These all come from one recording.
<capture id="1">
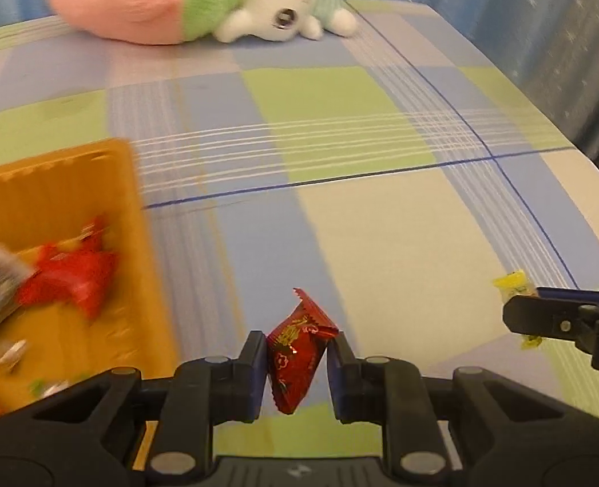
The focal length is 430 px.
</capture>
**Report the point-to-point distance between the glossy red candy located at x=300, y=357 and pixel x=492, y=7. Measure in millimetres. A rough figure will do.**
994 mm.

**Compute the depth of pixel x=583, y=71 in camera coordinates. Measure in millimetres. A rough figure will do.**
1016 mm.

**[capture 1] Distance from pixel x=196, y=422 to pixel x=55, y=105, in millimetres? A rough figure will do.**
425 mm.

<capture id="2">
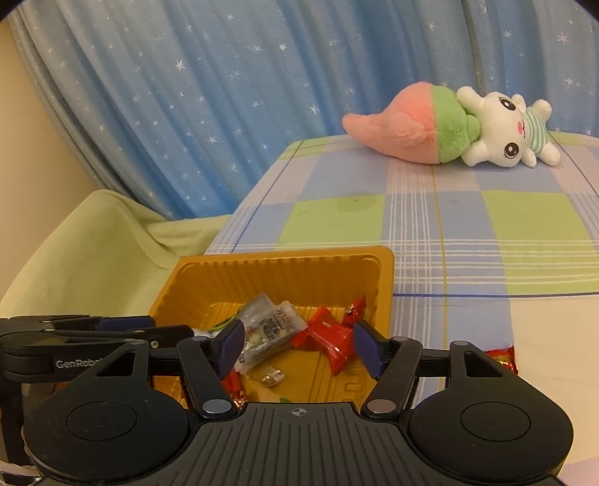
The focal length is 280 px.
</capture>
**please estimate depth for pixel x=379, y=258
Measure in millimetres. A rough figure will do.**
245 mm.

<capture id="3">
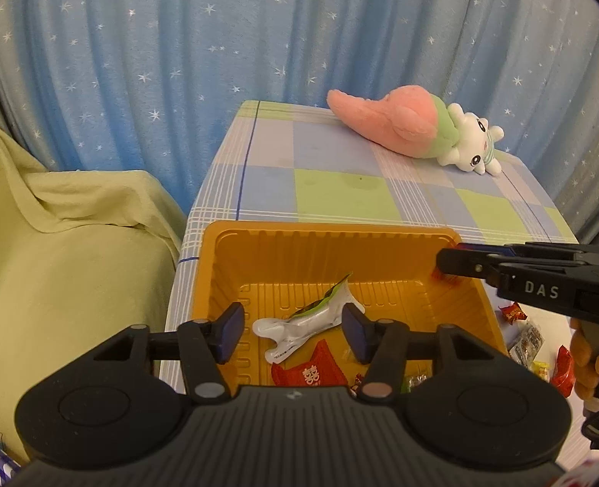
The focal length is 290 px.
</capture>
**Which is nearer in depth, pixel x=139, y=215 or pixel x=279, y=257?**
Pixel x=279, y=257.

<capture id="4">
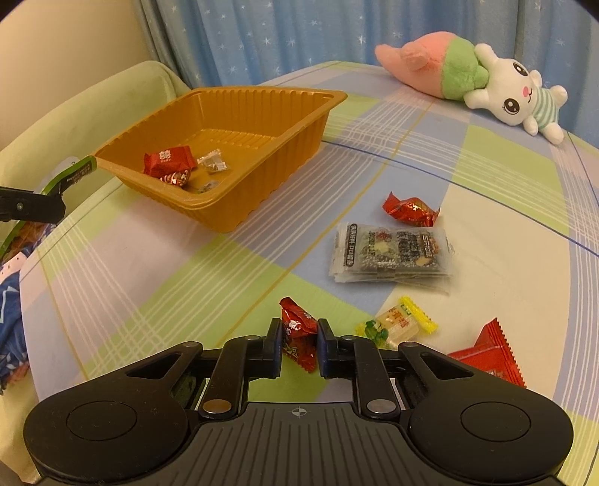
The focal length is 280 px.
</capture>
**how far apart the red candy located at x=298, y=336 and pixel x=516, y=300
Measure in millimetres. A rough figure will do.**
166 mm.

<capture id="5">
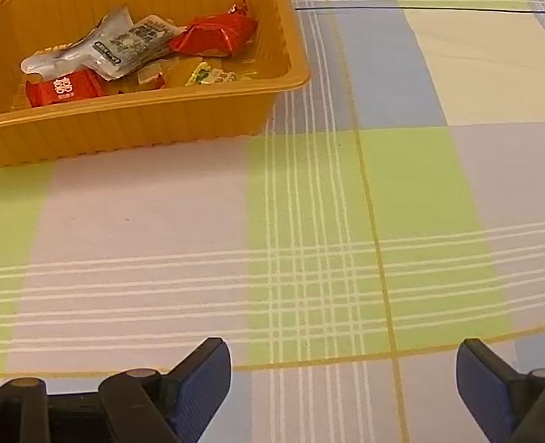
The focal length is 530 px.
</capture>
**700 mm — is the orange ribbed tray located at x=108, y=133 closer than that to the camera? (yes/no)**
Yes.

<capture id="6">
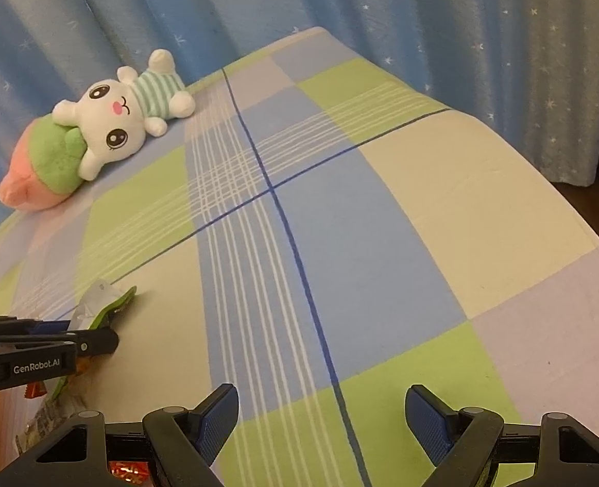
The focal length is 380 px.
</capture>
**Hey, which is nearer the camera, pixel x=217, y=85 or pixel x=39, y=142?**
Pixel x=39, y=142.

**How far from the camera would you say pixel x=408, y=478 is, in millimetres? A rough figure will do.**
143 mm.

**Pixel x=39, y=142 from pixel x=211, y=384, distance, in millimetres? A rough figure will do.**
454 mm.

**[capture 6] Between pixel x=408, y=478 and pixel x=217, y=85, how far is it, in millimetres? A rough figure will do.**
560 mm.

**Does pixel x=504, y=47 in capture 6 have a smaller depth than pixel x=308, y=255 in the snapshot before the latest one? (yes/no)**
No.

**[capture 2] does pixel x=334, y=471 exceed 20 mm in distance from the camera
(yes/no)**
Yes.

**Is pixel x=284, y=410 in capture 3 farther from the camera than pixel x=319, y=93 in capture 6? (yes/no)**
No.

